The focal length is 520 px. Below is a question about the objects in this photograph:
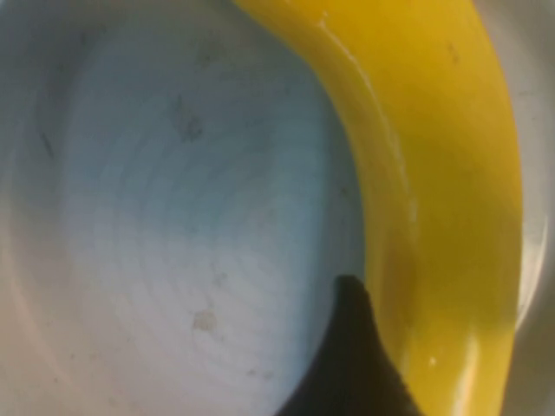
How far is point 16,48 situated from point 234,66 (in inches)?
2.31

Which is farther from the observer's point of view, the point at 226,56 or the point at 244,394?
the point at 244,394

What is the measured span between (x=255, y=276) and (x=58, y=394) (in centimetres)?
7.5

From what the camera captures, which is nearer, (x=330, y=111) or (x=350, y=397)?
(x=350, y=397)

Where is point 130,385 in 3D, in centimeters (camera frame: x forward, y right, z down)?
(17.9, -4.9, 5.6)

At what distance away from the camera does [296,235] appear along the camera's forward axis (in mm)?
170

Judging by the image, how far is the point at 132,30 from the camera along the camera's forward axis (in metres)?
0.152

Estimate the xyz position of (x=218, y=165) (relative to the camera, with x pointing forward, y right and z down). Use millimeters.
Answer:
(164, -18, -17)

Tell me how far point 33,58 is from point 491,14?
4.97 inches

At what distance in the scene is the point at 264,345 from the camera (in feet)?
0.585

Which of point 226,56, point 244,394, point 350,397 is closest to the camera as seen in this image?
point 350,397

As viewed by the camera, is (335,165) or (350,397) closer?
(350,397)

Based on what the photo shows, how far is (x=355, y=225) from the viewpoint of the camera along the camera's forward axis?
170 mm

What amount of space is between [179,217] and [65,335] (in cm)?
5.4

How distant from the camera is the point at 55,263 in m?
0.167

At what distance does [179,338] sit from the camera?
17.6 cm

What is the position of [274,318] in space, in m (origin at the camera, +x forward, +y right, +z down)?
(0.177, 0.000, 0.033)

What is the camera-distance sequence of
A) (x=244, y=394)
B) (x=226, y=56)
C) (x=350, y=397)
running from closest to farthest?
(x=350, y=397) < (x=226, y=56) < (x=244, y=394)

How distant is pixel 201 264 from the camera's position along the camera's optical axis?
0.171 metres

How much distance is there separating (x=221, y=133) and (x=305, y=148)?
2.6 cm

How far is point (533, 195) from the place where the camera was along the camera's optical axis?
161mm

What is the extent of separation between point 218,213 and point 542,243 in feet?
0.332

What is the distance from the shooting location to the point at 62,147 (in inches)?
6.28
